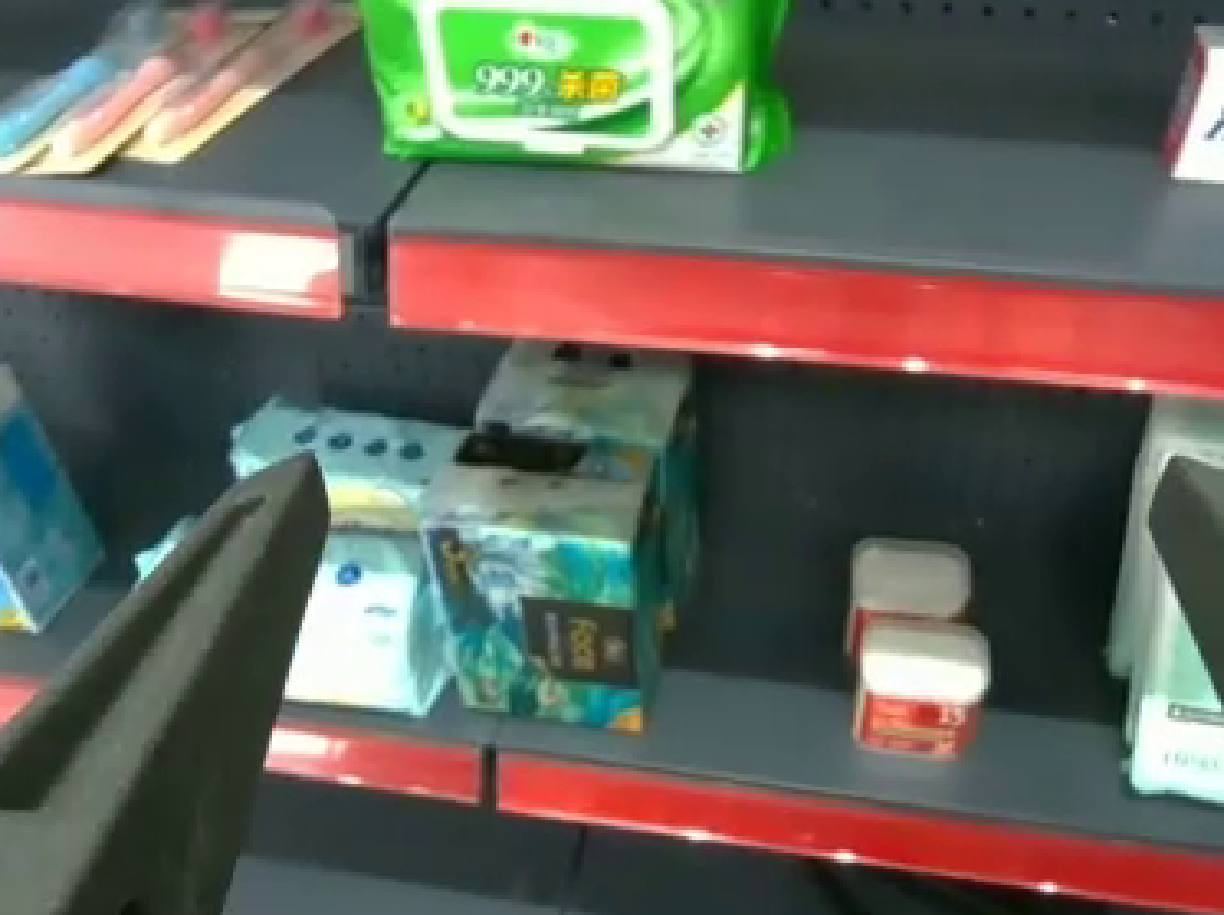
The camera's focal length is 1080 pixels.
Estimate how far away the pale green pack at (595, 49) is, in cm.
50.7
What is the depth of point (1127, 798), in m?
0.72
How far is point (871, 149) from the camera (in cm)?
53.1
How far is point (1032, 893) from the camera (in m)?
1.09
